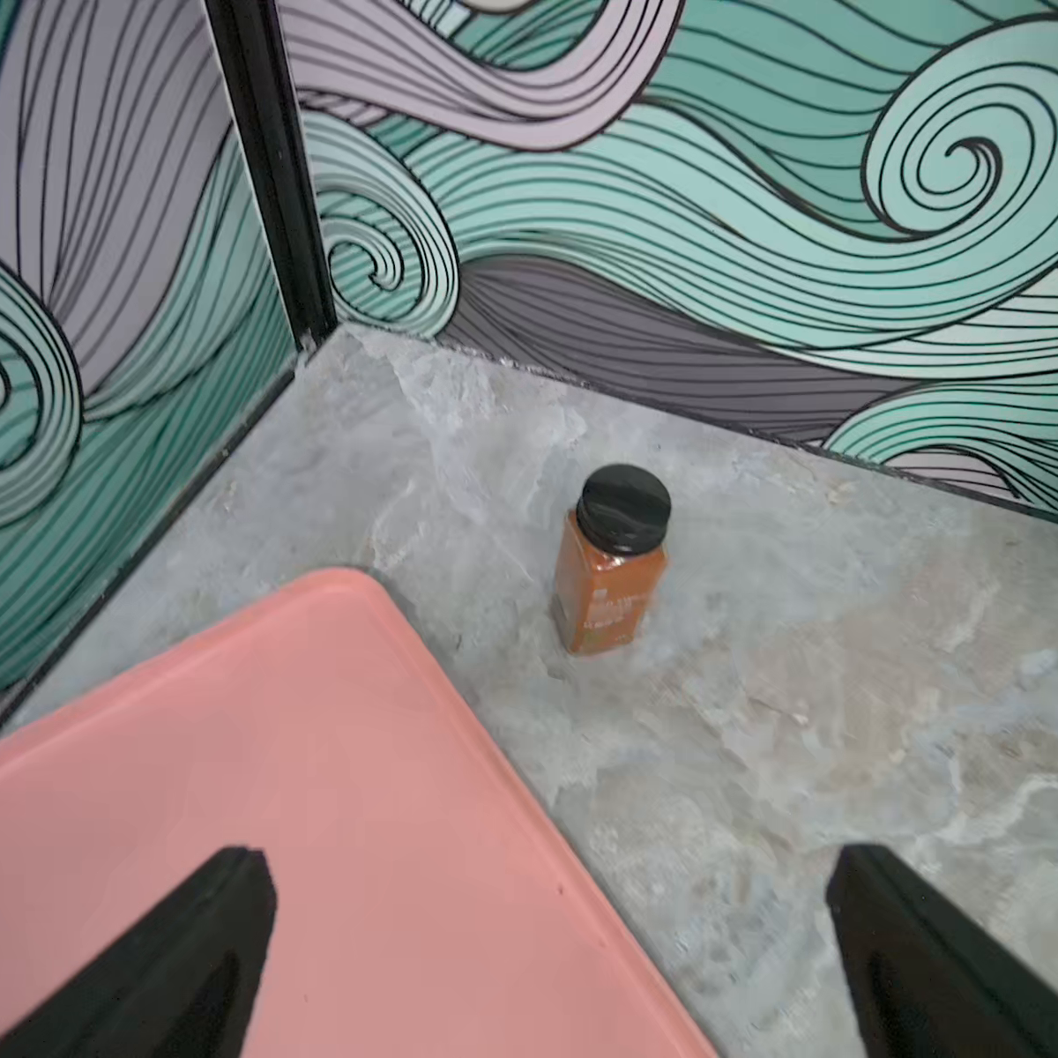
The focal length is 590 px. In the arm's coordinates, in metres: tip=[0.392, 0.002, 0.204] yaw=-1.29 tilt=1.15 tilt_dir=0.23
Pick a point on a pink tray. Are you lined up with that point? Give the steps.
Pink tray: pixel (294, 736)
Going straight down, the gripper lands at: (508, 979)
Offset right in the picture ≈ -0.111 m
Offset up in the picture ≈ 0.094 m
Picture right, in the arm's axes = (cos(yaw), sin(yaw)) = (cos(-1.29), sin(-1.29)) = (0.277, -0.961)
Picture up, in the arm's axes = (-sin(yaw), cos(yaw)) = (0.961, 0.277)
Move = offset right * picture right + offset up * picture up = -0.111 * (0.277, -0.961) + 0.094 * (0.961, 0.277) = (0.060, 0.133) m
Target = tip + move = (0.392, 0.002) + (0.060, 0.133) = (0.452, 0.135) m
Distance to move = sqrt(0.060^2 + 0.133^2) = 0.146 m
Lined up (within 0.02 m)? 0.146 >= 0.02, so no
